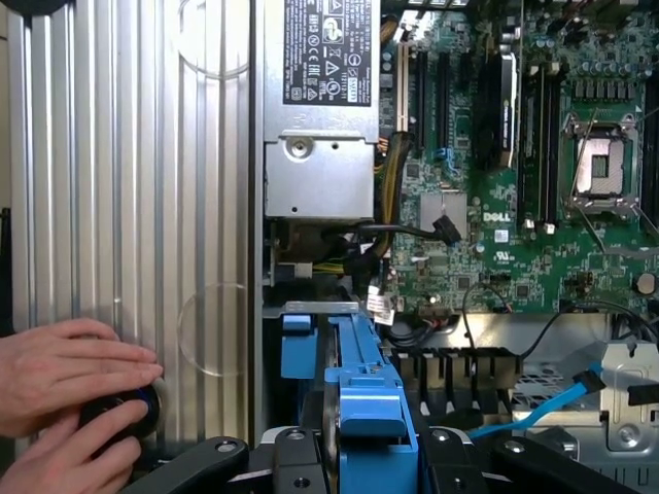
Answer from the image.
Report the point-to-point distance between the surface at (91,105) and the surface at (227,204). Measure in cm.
16.4
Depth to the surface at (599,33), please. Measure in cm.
38.6
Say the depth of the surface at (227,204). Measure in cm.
40.3
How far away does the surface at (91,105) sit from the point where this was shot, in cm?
39.4
